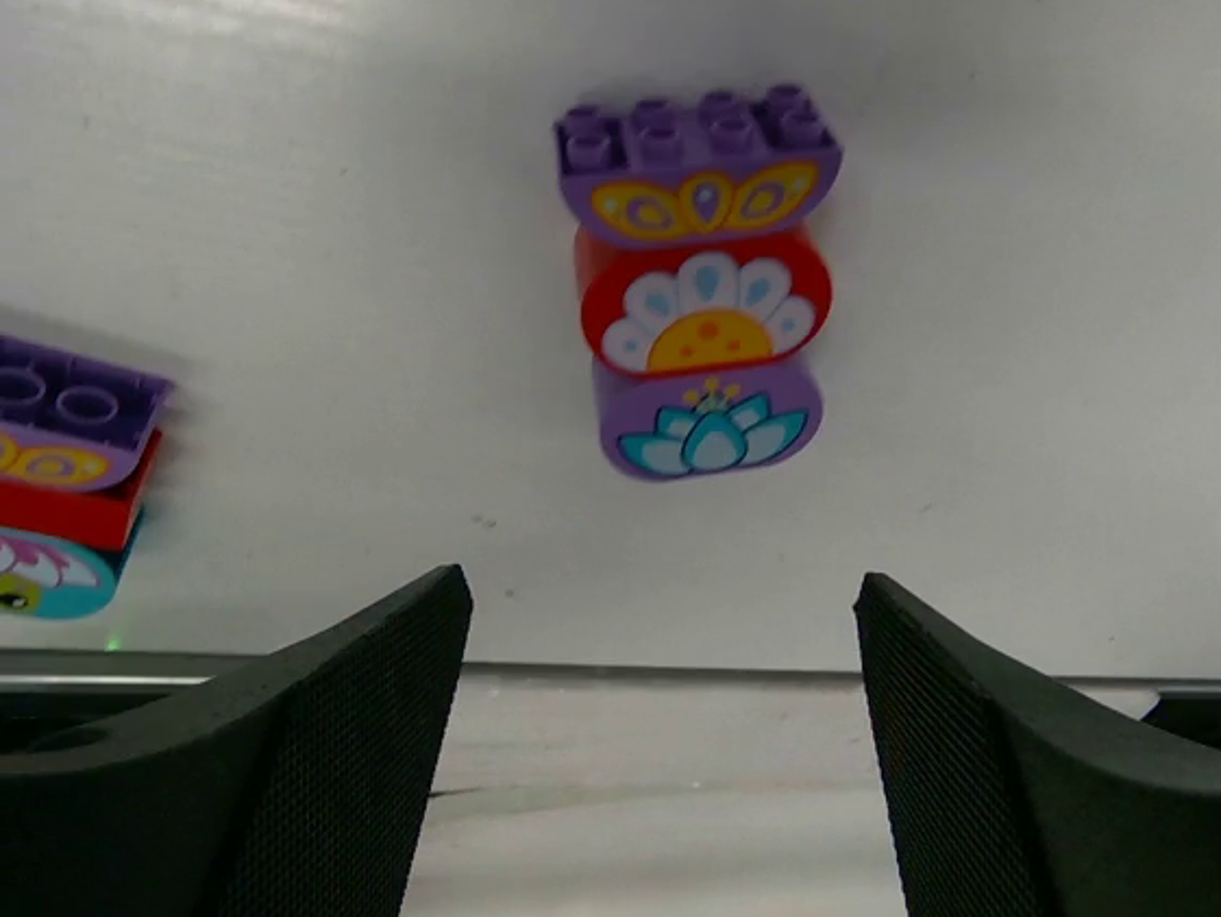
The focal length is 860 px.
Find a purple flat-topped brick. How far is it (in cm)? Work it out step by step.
Location: (79, 419)
Opposite edges: (52, 489), (86, 358)
Size in pixels = sqrt((86 - 52)^2 + (489 - 358)^2) = 135 px
Real size ≈ 3.6 cm
Depth = focal length * real size / size in pixels = 860 * 3.6 / 135 = 22.9 cm
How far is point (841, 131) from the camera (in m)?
0.22
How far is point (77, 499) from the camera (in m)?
0.22
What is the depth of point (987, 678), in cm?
9.6
